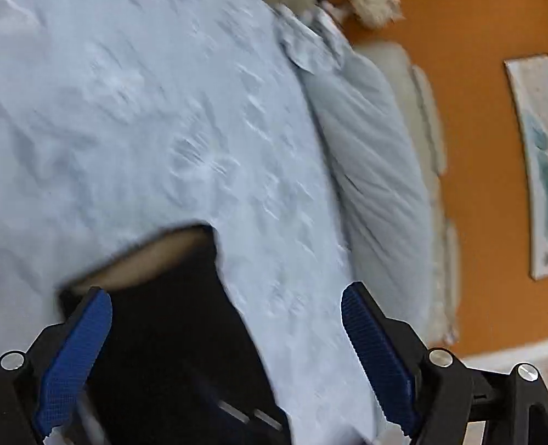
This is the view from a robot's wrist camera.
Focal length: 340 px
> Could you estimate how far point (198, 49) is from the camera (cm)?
~37.8 cm
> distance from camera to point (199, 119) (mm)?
~357 mm
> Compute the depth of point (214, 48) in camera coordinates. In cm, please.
~41.5 cm
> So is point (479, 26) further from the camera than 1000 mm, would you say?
Yes
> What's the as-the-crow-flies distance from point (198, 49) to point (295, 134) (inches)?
~13.4 in
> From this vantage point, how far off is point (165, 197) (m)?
~0.289 m
